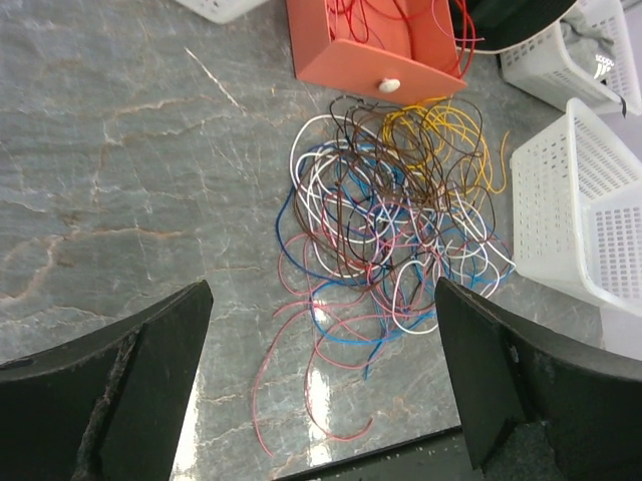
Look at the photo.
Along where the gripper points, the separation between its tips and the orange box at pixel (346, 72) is 27.6 cm.
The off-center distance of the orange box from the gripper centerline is 2.1 cm to the right.
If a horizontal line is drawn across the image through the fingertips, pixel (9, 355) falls below it.
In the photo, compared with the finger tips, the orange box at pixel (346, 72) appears higher.
